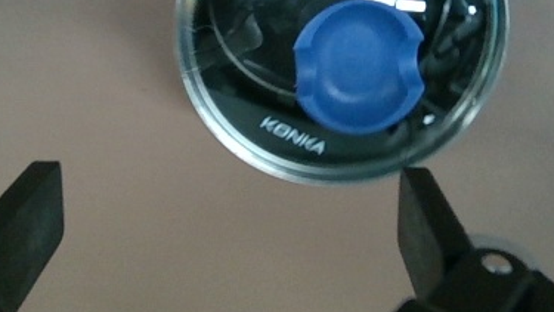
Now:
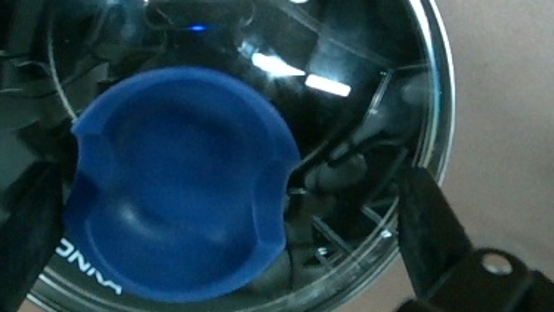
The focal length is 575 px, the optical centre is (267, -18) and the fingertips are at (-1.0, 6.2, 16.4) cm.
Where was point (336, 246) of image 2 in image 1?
[436, 114]
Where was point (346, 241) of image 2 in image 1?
[443, 109]
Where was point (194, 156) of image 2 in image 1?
[362, 49]
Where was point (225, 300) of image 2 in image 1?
[387, 142]
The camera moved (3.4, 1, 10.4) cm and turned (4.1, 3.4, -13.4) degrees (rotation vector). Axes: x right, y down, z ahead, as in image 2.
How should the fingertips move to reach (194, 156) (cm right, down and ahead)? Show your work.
In image 1: (362, 49)
Lens distortion: small
With the camera's turn undone = (362, 49) rotated by (-4.1, -3.4, 13.4) degrees = (306, 107)
Parallax in x = 306 - 194 = 112 px
Pixels from centre = 306 - 267 = 39 px
Depth = (focal length × move right - pixels from centre × move ahead) / parallax = (575 × 3.4 - 39 × 10.4) / 112 = (1955 - 405.6) / 112 = 1549.4 / 112 = 13.8 cm
Right of the camera = (x - centre x) × depth / focal length = (194 - 267) × 13.8 / 575 = -1.8 cm
Down from the camera = (y - centre y) × depth / focal length = (156 - (-18)) × 13.8 / 575 = 4.2 cm
Offset = (right, down, depth) - fingertips = (-1.8, 4.2, 13.8) - (-1.0, 6.2, 16.4) = (-0.8, -2.0, -2.6) cm
Between the fingers? no
